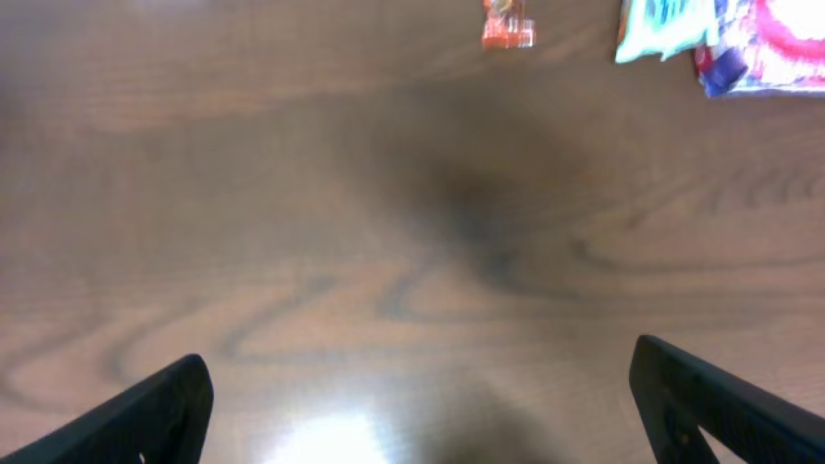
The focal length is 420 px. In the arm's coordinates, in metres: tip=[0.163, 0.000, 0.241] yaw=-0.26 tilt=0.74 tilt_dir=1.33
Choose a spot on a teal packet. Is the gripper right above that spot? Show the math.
Teal packet: pixel (665, 26)
Spot straight below the gripper: (415, 370)
Gap right in the image ≈ 0.223 m
Gap up in the image ≈ 0.291 m
Image right, in the arm's axes = (cos(yaw), sin(yaw)) = (cos(-0.26), sin(-0.26)) = (0.966, -0.257)
Image up, in the arm's axes = (-sin(yaw), cos(yaw)) = (0.257, 0.966)
Move = gap right × image right + gap up × image up = 0.223 × (0.966, -0.257) + 0.291 × (0.257, 0.966) = (0.290, 0.224) m
Goal = tip + move = (0.163, 0.000) + (0.290, 0.224) = (0.453, 0.224) m
Distance to move = √(0.290² + 0.224²) = 0.366 m
Lined up (within 0.02 m)? 0.366 ≥ 0.02, so no
